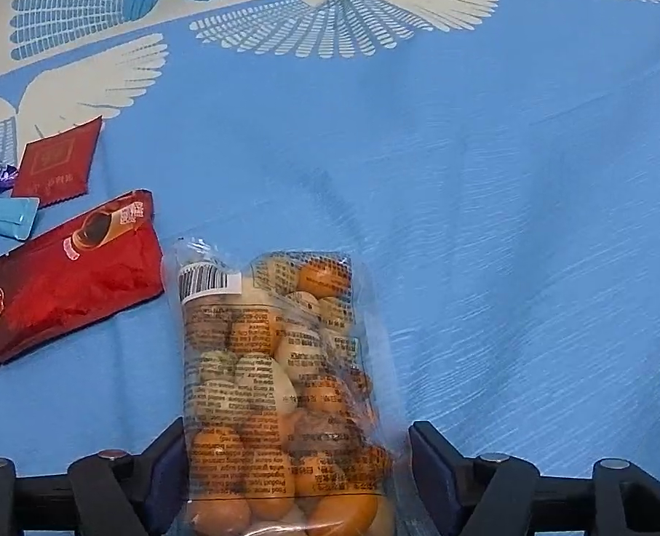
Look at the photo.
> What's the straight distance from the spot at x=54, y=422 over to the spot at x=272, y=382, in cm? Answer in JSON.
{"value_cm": 10}
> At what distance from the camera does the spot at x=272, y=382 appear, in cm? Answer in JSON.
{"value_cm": 14}
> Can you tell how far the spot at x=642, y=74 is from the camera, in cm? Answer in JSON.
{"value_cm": 30}
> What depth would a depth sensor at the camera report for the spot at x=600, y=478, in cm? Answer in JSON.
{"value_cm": 8}
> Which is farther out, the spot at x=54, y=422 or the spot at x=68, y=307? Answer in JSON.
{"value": "spot at x=68, y=307"}
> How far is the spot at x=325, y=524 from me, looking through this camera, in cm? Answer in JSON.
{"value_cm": 11}
